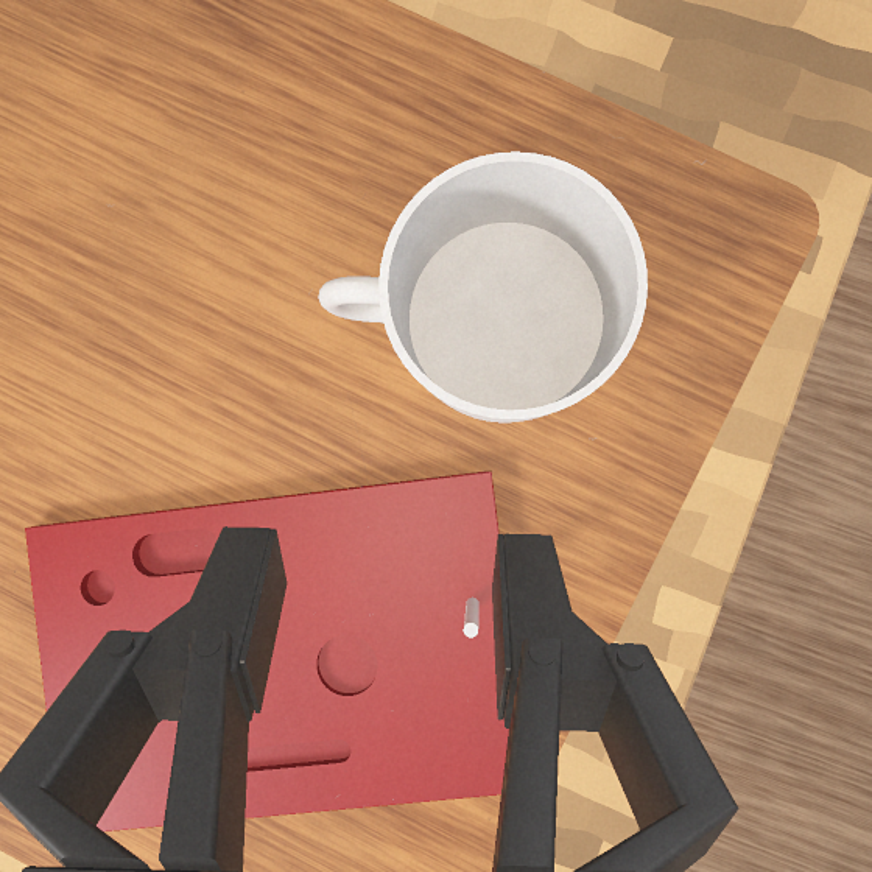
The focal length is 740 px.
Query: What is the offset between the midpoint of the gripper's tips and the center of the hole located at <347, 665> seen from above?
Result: 8.6 cm
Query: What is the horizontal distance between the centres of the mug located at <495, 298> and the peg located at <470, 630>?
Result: 12.7 cm
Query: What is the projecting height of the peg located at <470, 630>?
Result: 4.5 cm
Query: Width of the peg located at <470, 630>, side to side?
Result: 0.6 cm
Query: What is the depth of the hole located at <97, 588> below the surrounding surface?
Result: 0.6 cm
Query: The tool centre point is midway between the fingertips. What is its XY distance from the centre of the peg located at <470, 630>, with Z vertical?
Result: 5.0 cm
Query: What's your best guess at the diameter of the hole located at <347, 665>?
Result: 2.8 cm
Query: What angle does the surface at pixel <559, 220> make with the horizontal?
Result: 89 deg
